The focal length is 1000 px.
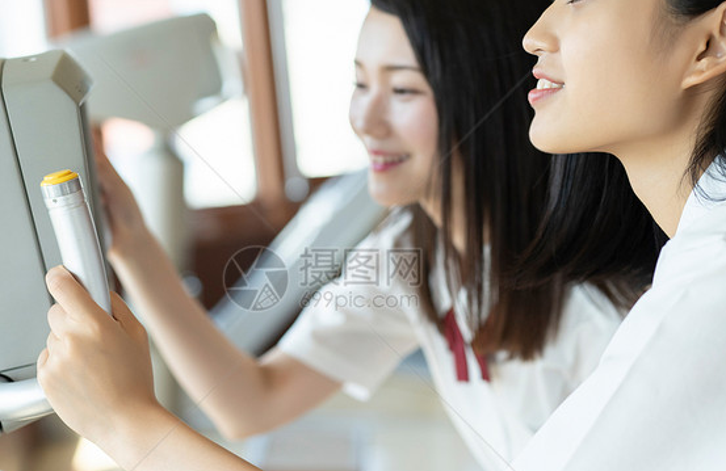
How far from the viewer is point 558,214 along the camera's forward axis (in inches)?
38.9

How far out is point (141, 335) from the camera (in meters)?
0.69

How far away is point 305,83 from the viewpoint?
1024 millimetres

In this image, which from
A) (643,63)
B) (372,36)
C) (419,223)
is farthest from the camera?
(419,223)

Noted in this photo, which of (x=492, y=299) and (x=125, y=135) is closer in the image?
(x=492, y=299)

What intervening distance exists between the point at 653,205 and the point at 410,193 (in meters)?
0.31

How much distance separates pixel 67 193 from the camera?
584 mm

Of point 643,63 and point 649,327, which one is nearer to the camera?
point 649,327

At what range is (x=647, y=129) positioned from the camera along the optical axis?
77 cm

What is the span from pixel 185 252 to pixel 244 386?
0.89 meters

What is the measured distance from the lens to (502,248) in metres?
1.12

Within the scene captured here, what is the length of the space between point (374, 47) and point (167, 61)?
769 millimetres

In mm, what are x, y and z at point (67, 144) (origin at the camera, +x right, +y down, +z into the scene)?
(-194, -59, 653)

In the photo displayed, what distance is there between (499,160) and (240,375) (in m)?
0.41

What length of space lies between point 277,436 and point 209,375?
15cm

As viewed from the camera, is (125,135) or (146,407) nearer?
(146,407)

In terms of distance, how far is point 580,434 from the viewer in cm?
64

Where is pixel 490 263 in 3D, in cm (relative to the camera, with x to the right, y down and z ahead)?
(14, 3, 112)

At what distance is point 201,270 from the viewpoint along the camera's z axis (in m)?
2.11

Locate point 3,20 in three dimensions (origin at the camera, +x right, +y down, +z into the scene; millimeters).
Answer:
(-949, -568, 2634)

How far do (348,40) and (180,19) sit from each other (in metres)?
0.81

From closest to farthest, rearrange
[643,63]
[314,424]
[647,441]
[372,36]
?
[647,441], [643,63], [372,36], [314,424]

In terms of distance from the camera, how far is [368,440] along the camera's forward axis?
94.4 inches
